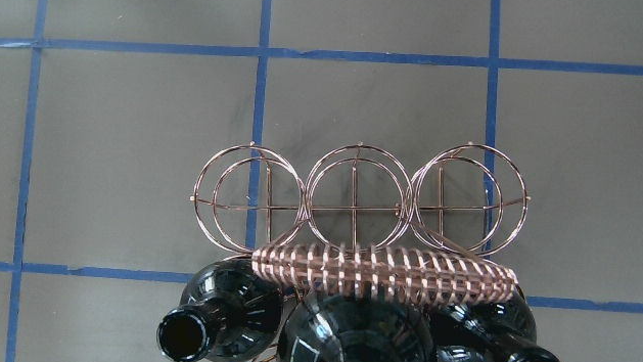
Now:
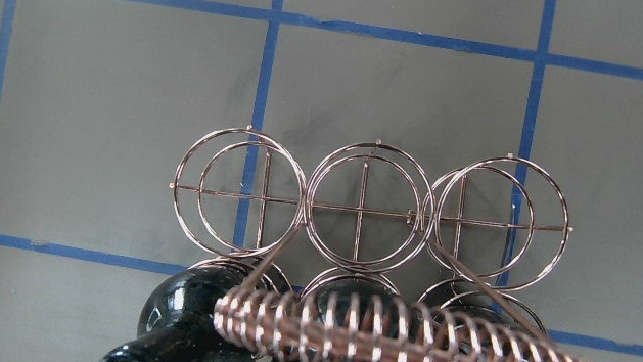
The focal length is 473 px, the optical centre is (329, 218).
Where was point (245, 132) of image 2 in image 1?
[249, 148]
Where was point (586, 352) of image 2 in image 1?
[568, 312]
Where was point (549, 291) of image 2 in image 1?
[526, 263]
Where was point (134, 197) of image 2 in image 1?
[155, 219]
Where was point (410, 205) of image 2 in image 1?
[396, 199]
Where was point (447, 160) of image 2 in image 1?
[423, 157]
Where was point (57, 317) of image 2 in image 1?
[96, 332]
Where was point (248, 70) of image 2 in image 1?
[245, 99]
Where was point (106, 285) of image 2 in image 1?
[137, 299]
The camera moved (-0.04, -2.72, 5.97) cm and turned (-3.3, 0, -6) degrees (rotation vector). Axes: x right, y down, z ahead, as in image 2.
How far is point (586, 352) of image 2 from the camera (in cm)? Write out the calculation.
In image 1: (568, 312)
Lens distortion: small
Without the rotation = (568, 312) rotated by (3.3, 0, 6) degrees = (556, 308)
Parallax in y = 308 - 352 = -44 px
Pixels from centre = 308 - 218 = 90 px
Depth = (focal length · move down - pixels from centre · move ahead) / parallax = (473 · (-2.72) - 90 · 5.97) / (-44) = (-1286.56 - 537.3) / (-44) = -1823.86 / (-44) = 41.5 cm
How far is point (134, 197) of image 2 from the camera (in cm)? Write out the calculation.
In image 1: (155, 219)
Lens distortion: small
Without the rotation = (155, 219) rotated by (3.3, 0, 6) degrees = (157, 174)
Parallax in x = 157 - 134 = 23 px
Pixels from centre = 157 - 329 = -172 px
Depth = (focal length · move right - pixels from centre · move ahead) / parallax = (473 · (-0.04) - (-172) · 5.97) / 23 = (-18.92 - (-1026.84)) / 23 = 1007.92 / 23 = 43.8 cm
